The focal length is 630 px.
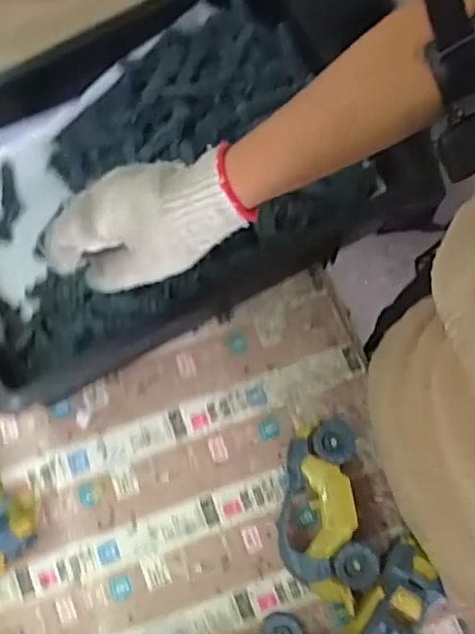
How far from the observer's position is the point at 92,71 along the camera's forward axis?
711mm

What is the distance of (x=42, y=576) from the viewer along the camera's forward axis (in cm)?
57.3

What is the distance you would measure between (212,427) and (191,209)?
24.3 cm

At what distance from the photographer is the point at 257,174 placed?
1.557 ft

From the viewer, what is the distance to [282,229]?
63.3 cm

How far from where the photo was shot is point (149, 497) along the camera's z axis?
1.971ft

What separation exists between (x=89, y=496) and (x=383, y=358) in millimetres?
310

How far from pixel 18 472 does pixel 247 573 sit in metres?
0.248

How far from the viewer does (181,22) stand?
2.322ft

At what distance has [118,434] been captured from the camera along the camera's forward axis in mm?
635

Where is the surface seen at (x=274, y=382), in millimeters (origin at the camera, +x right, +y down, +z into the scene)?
(38, 74, 644)

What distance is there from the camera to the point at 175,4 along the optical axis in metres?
0.699

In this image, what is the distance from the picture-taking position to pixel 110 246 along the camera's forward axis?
509mm

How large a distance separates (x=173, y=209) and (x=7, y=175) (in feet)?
1.058

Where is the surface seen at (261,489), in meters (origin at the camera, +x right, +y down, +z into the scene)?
(0.024, 0.174, 0.600)

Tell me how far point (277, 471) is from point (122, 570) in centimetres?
17.8

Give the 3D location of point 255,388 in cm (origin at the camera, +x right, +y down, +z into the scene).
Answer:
(1.9, 8.0, 64.2)
